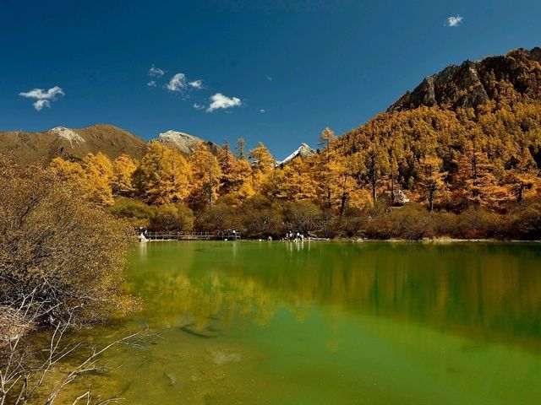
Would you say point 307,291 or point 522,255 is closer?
point 307,291

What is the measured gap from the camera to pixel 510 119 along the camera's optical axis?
77.0 metres

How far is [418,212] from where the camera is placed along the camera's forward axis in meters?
45.6

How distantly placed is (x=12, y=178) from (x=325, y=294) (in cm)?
1181

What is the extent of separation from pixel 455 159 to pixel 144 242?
5259 centimetres

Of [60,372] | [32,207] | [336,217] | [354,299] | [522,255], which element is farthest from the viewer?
[336,217]

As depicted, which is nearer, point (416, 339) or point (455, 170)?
point (416, 339)

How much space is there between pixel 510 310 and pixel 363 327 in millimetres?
5501

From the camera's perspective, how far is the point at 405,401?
6.39 metres

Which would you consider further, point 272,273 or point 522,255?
point 522,255

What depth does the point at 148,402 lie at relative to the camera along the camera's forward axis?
629cm

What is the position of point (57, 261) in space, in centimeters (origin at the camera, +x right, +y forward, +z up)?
(-514, 885, -143)

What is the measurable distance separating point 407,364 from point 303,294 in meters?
7.68

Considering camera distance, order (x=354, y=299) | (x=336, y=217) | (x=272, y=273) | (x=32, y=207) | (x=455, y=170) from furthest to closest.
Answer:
(x=455, y=170)
(x=336, y=217)
(x=272, y=273)
(x=354, y=299)
(x=32, y=207)

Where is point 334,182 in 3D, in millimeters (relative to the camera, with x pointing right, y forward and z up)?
(8780, 50594, 2733)

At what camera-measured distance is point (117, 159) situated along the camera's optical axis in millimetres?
61906

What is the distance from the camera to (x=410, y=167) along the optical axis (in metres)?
73.8

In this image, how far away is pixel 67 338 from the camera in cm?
934

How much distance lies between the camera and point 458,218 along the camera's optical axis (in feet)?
150

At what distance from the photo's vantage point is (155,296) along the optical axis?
48.8ft

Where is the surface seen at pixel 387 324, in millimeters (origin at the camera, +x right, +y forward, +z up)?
(3581, 11250, -3736)

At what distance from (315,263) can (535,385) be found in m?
18.0

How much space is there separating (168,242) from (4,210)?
3700 cm
